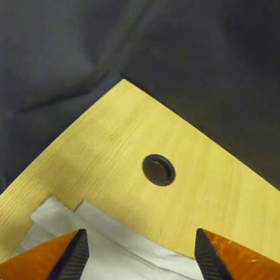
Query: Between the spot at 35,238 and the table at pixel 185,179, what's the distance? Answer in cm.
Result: 23.8cm
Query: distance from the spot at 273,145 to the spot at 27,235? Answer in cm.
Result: 41.7cm
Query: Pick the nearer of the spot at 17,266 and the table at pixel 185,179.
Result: the spot at 17,266
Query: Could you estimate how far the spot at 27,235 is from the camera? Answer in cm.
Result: 20.1cm
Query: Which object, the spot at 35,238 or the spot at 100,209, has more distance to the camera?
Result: the spot at 100,209
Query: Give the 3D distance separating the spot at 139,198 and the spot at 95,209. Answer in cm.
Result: 6.7cm
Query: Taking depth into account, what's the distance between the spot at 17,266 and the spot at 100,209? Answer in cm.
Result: 17.6cm
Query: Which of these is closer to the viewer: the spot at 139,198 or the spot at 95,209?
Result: the spot at 95,209
